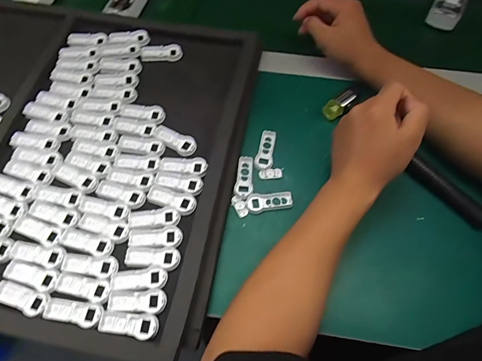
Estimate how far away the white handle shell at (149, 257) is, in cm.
35.6
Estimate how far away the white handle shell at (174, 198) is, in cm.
38.3
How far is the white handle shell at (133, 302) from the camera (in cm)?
33.8
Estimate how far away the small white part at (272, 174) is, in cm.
43.8
